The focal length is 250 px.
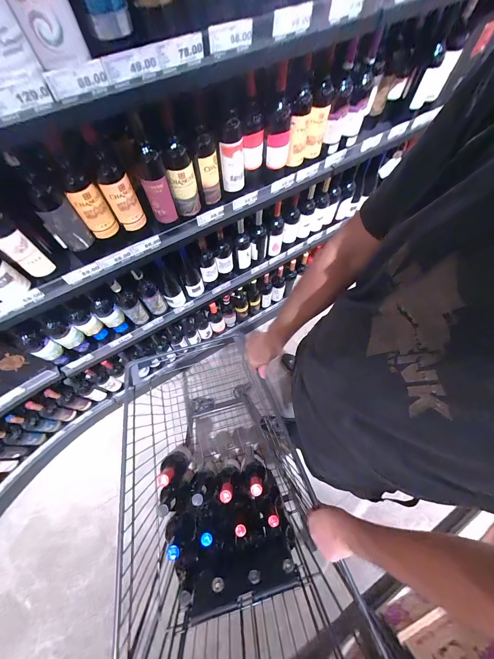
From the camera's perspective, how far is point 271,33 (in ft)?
1.670

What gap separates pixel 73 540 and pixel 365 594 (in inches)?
50.58

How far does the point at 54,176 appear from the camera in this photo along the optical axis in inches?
21.60

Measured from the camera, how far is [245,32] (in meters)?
0.482

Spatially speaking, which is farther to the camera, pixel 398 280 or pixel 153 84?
pixel 153 84

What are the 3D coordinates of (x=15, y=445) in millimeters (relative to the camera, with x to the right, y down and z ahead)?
(-937, 475, 1008)

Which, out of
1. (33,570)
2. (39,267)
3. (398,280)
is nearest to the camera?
(398,280)

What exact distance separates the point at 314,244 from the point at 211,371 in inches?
32.94

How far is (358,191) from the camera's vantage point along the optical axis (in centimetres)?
110.1

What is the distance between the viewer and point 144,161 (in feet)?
1.953

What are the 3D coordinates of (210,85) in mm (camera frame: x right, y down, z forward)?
(-71, -480, 516)

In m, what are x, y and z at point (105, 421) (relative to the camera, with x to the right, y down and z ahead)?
(-0.748, 0.497, 1.319)

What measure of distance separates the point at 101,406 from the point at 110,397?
2.34 inches

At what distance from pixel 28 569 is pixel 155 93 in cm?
177.2

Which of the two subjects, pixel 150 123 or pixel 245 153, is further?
pixel 245 153

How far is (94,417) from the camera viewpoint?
1.211 m

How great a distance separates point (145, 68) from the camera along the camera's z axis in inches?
17.60

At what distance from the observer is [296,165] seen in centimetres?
82.9

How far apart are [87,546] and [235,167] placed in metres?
1.646

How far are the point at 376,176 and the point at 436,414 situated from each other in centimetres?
122.8

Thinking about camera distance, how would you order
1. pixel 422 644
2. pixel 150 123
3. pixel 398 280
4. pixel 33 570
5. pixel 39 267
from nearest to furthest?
pixel 398 280 → pixel 150 123 → pixel 39 267 → pixel 422 644 → pixel 33 570

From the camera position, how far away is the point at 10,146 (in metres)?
0.466

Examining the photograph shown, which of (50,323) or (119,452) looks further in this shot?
(119,452)
